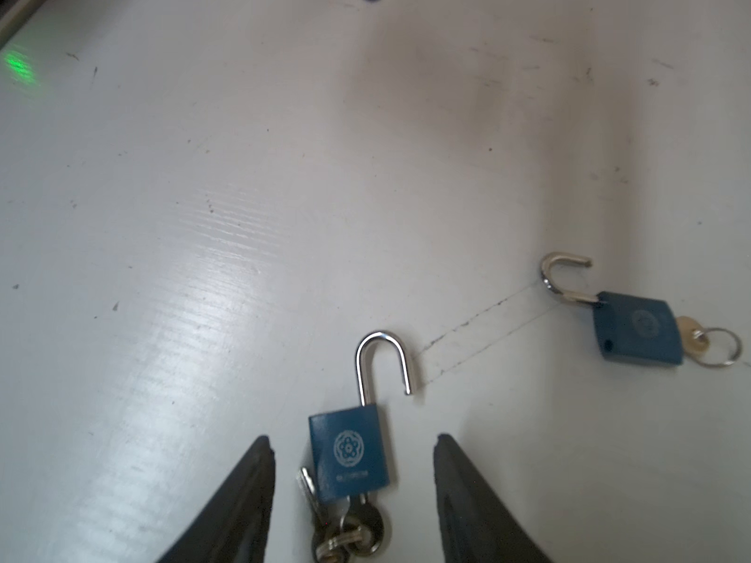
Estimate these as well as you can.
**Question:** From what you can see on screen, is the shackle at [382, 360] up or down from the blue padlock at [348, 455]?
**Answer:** up

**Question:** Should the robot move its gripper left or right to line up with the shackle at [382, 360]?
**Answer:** right

